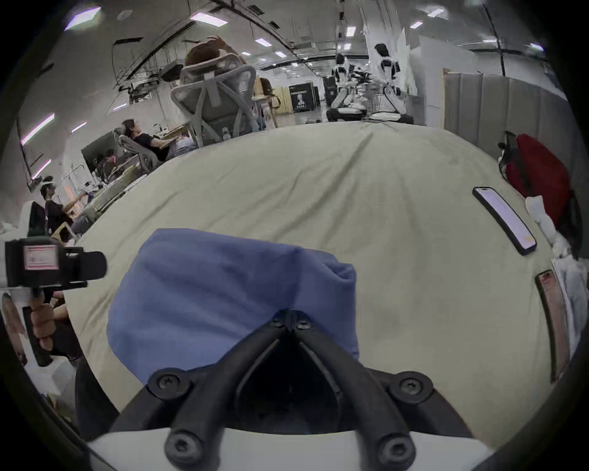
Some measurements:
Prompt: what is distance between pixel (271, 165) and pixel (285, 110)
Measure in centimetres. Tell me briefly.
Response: Taking depth into account, pixel (271, 165) and pixel (285, 110) are 811.2 cm apart.

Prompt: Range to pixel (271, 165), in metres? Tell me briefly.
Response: Pixel (271, 165) appears at a camera distance of 0.392 m.

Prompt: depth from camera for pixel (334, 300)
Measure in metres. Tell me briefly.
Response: Along the camera's viewing axis, pixel (334, 300) is 0.106 m out.

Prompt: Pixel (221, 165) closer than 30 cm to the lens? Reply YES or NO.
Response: NO

